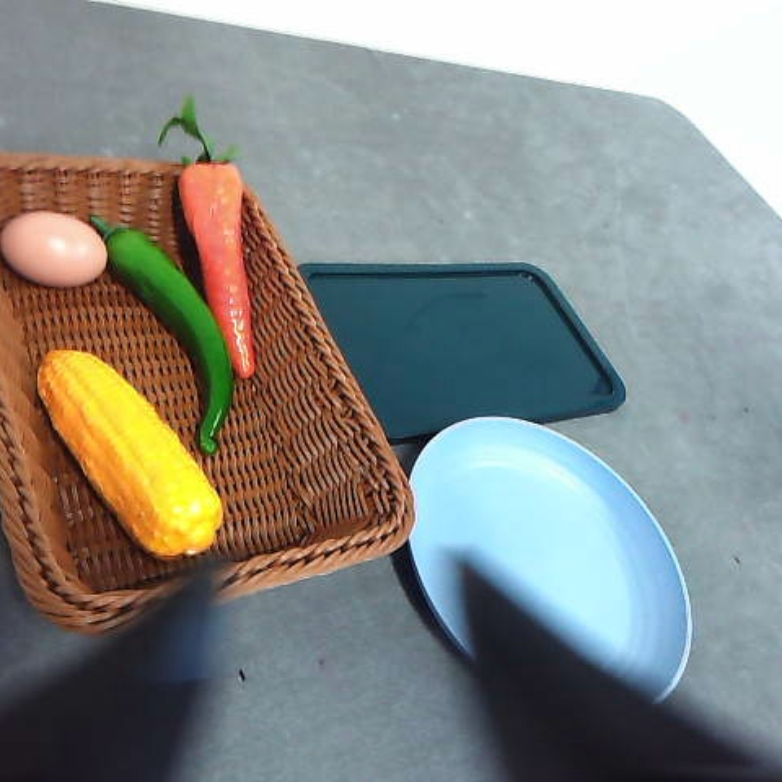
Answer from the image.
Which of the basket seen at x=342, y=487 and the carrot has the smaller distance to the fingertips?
Go with the basket.
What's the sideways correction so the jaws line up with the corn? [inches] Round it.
4 inches to the left, approximately.
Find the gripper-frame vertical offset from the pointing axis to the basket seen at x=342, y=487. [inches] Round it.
It's 5 inches down.
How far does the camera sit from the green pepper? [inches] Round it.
Estimated at 18 inches.
